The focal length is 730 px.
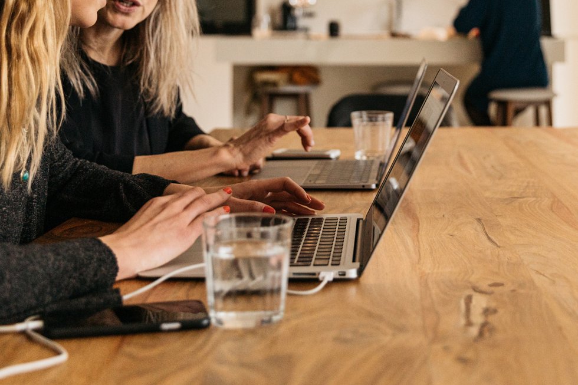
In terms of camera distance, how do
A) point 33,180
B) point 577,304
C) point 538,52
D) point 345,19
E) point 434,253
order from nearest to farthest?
point 577,304
point 434,253
point 33,180
point 538,52
point 345,19

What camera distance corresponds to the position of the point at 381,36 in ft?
16.6

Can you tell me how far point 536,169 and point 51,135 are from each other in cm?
98

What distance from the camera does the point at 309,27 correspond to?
19.9ft

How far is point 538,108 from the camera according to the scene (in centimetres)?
493

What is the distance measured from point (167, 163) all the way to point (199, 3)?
12.4 feet

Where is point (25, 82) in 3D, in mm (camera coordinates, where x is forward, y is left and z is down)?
(938, 337, -141)

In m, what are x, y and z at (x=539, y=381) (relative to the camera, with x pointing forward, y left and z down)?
(0.56, -0.19, 0.14)

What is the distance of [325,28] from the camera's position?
6059 mm

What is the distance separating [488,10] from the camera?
14.9ft

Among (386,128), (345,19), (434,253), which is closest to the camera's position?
(434,253)

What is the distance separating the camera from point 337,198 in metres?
1.29

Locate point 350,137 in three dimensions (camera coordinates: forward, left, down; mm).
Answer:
(2143, -180, -162)

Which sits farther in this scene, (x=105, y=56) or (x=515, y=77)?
(x=515, y=77)

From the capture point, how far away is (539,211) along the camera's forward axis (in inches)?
45.5

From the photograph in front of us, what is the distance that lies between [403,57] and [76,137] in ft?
10.9

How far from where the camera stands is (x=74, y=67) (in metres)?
1.64

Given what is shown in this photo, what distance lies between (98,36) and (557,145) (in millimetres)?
1188

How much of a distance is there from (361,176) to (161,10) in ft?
2.50

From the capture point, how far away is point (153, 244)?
83 centimetres

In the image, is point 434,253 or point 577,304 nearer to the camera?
point 577,304

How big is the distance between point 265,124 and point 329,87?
4400 mm

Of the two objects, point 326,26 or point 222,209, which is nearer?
point 222,209
